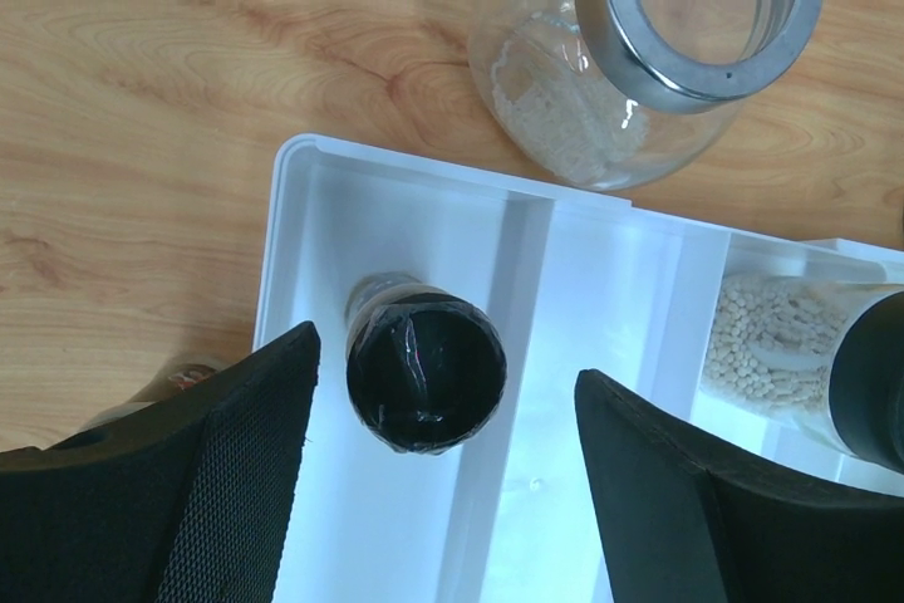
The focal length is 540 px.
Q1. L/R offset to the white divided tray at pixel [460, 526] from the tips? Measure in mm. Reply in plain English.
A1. Compared with the fingertips, the white divided tray sits off to the side by 6 mm to the right.

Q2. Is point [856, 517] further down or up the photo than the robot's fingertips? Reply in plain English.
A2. Point [856, 517] is further down in the photo.

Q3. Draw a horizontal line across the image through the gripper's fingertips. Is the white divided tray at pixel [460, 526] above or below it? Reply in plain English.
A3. In the image, the white divided tray at pixel [460, 526] is below the gripper's fingertips.

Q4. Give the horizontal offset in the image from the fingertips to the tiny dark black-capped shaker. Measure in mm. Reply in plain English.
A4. Seen from the wrist camera, the tiny dark black-capped shaker is offset from the fingertips by 5 mm to the left.

